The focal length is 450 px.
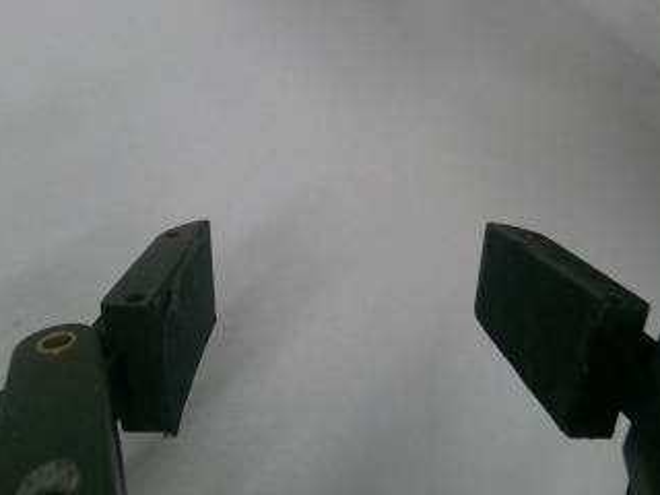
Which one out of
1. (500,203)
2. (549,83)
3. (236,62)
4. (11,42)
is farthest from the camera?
(549,83)

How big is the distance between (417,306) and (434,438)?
46 millimetres

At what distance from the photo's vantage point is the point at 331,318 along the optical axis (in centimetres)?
15.5

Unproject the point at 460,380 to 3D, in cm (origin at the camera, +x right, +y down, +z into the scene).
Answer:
(4.7, 4.8, 16.6)

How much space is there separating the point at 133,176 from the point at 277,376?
82 millimetres

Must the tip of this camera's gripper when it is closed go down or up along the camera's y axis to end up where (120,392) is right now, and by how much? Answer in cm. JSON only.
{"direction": "down", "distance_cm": 2.1}

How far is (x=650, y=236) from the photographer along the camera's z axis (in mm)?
247

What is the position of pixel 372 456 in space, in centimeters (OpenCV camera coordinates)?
(1.3, 6.6, 14.2)

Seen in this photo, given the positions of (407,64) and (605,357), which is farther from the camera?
(407,64)

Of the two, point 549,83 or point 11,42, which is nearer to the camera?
point 11,42

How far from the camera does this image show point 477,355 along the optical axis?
17.3 cm

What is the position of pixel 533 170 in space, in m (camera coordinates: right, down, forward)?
(0.102, -0.039, 0.232)

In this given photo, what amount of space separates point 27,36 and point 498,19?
0.839 feet

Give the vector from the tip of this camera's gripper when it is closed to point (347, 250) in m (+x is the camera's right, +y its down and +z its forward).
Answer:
(0.004, -0.001, 0.057)

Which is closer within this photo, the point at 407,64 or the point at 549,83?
the point at 407,64

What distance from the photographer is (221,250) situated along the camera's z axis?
150mm

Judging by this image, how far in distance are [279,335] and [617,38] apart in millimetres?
338

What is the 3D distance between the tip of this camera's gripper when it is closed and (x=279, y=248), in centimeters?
5.1

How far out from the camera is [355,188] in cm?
18.3

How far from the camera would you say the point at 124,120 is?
0.155 meters

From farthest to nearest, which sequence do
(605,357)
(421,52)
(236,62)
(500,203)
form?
(421,52) > (500,203) > (236,62) > (605,357)

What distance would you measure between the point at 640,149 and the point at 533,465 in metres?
0.213

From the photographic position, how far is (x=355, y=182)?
0.184 meters

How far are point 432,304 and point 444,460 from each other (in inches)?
2.15

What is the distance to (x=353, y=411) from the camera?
0.145 metres

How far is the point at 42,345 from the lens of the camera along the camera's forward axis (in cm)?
6.5

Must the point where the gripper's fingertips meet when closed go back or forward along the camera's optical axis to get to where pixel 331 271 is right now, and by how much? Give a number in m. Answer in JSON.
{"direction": "forward", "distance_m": 0.051}
